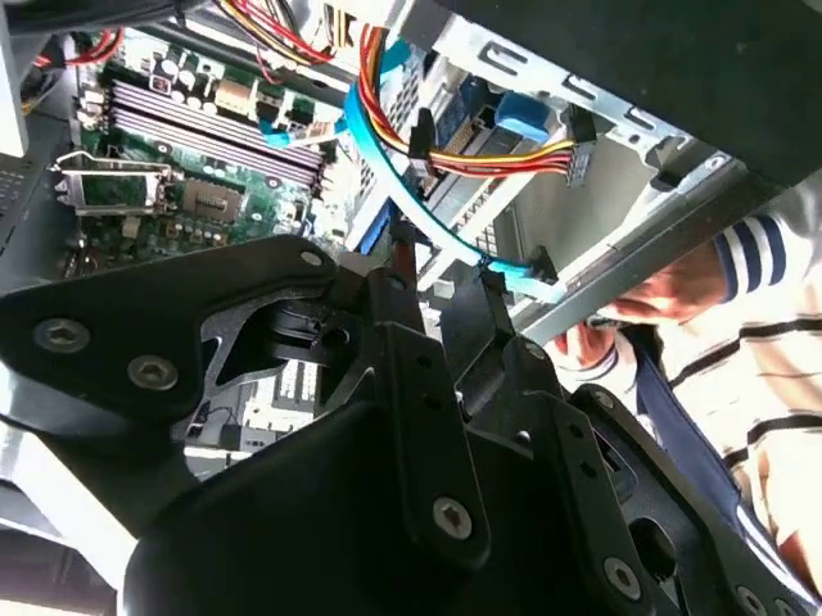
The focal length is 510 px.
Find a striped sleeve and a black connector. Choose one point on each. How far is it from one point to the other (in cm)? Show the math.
Striped sleeve: at (772, 249), depth ≈ 40.4 cm
Black connector: at (424, 134), depth ≈ 15.8 cm
Gap in the image plane ≈ 28.8 cm
Depth gap = 40.4 − 15.8 = 24.6 cm
Total distance = √(gap in the image plane² + depth gap²) = √(28.8² + 24.6²) = 37.9 cm
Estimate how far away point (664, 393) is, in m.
0.61
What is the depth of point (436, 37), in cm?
12.4
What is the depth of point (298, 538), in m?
0.06
